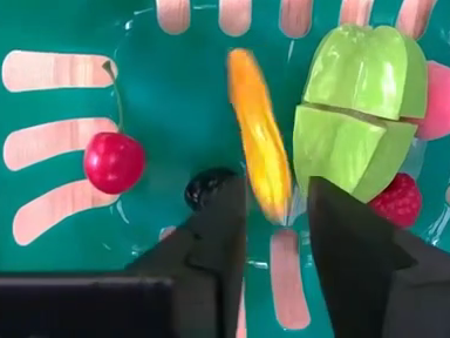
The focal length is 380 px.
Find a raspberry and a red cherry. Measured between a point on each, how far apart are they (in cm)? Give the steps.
Raspberry: at (397, 201), depth ≈ 16.0 cm
Red cherry: at (114, 161), depth ≈ 15.3 cm
Gap in the image plane ≈ 11.9 cm
Depth gap = 16.0 − 15.3 = 0.7 cm
Straight-line distance = √(gap in the image plane² + depth gap²) = √(11.9² + 0.7²) = 11.9 cm
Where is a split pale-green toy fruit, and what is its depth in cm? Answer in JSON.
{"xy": [358, 109], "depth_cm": 13.3}
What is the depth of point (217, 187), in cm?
16.3
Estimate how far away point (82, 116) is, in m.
0.16
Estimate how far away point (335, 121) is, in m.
0.14
